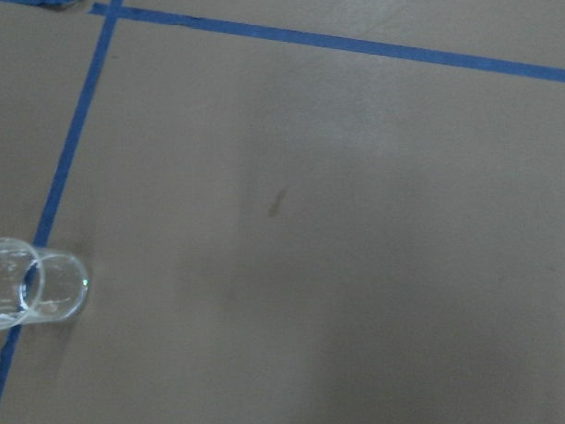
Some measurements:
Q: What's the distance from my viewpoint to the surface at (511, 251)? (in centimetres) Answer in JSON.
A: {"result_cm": 28}
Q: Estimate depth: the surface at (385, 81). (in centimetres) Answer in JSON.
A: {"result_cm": 31}
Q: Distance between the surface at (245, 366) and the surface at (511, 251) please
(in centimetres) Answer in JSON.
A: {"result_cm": 19}
